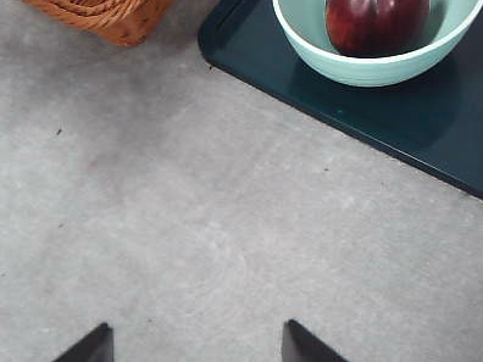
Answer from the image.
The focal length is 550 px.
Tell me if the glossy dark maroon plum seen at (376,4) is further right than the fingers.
yes
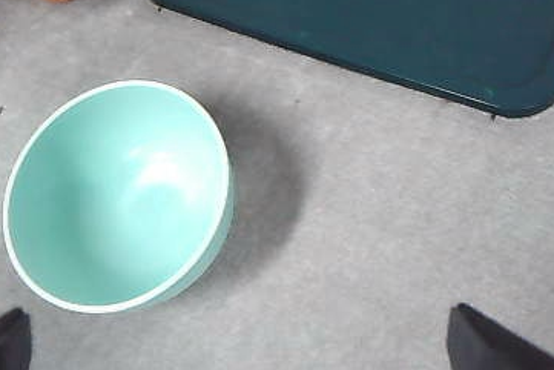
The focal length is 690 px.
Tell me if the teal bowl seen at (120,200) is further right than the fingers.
no
